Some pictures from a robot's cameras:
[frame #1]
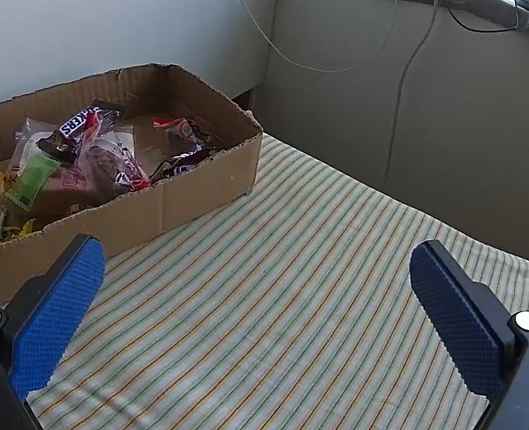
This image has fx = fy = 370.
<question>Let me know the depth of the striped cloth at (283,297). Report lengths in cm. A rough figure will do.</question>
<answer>about 26 centimetres</answer>
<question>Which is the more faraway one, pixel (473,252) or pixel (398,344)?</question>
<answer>pixel (473,252)</answer>
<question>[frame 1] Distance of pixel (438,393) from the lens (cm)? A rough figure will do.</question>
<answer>about 22 centimetres</answer>
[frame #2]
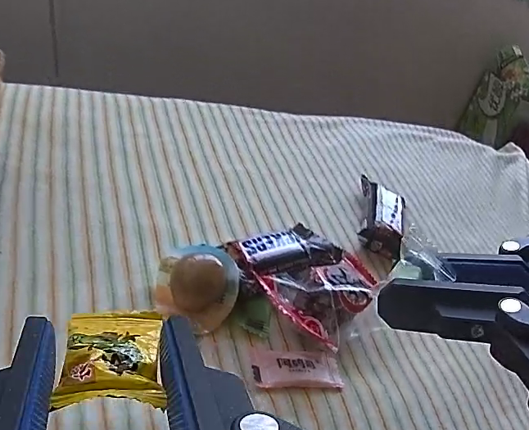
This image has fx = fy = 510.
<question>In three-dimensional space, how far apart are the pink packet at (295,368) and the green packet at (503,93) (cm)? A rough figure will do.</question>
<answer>about 96 centimetres</answer>
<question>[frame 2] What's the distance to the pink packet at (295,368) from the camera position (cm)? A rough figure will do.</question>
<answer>about 23 centimetres</answer>
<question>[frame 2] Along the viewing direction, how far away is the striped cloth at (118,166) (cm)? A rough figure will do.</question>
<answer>about 30 centimetres</answer>
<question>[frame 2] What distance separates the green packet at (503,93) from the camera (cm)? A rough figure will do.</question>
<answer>about 98 centimetres</answer>
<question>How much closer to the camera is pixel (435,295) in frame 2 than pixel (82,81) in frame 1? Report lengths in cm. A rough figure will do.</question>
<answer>15 centimetres</answer>
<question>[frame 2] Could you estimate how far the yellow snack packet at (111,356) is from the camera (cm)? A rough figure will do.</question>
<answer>about 13 centimetres</answer>
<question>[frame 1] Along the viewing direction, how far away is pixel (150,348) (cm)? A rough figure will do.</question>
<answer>about 22 centimetres</answer>
